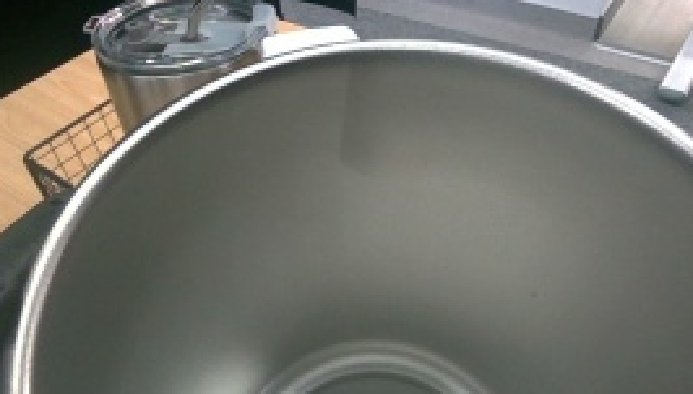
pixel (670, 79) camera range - 60.6 inches
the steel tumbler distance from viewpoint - 9.9 inches
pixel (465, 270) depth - 4.0 inches
